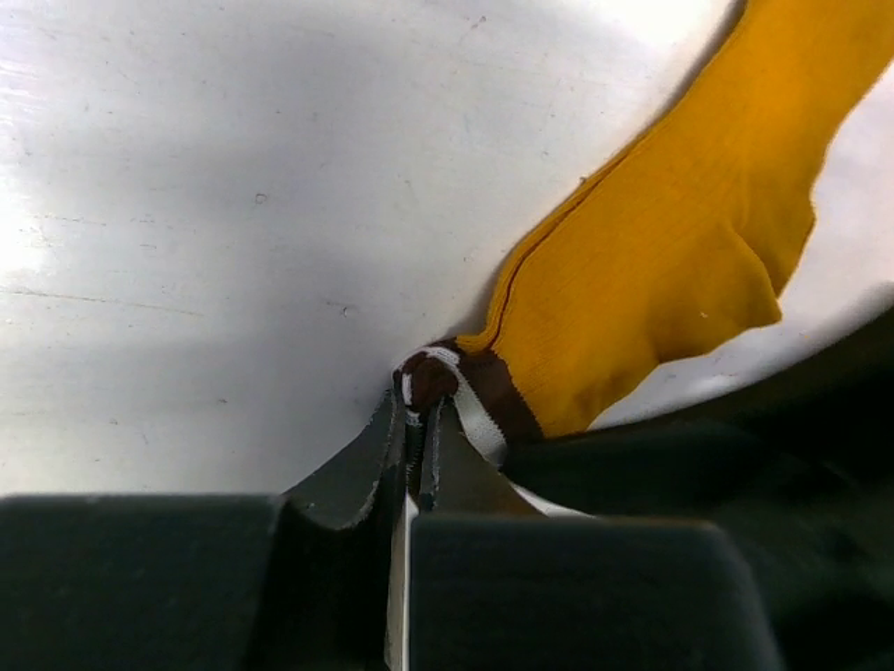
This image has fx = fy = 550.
Prompt: In which direction and by how much should the end effector translate sideways to align with the mustard sock? Reply in plain English.
Response: Something like 72 millimeters right.

